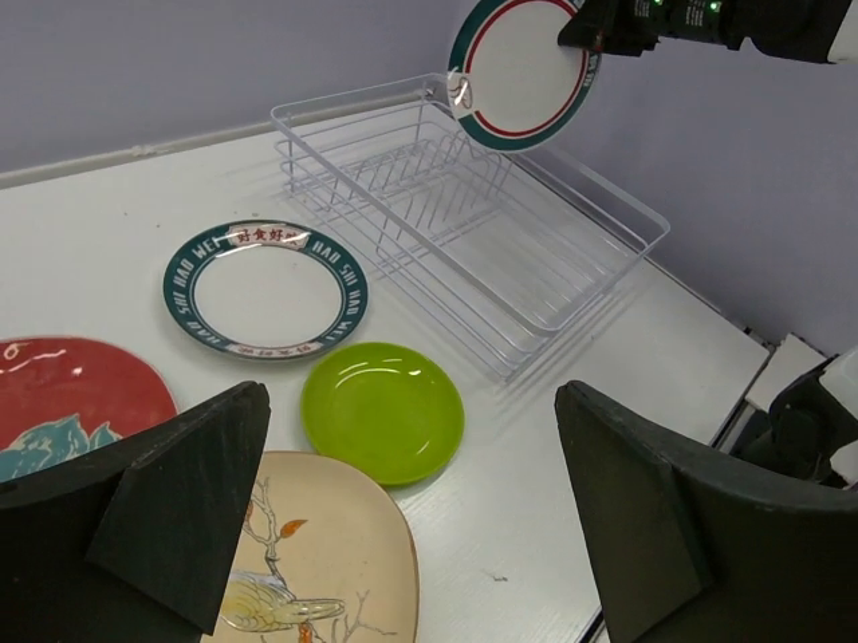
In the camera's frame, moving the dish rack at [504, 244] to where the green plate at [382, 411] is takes 14.5 centimeters left, 19.3 centimeters down and 23.0 centimeters back.
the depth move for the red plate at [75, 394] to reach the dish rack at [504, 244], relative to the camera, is farther
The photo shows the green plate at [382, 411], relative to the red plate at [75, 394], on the right.
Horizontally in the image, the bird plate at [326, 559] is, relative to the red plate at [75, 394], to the right.
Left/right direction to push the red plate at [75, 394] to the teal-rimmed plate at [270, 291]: right.
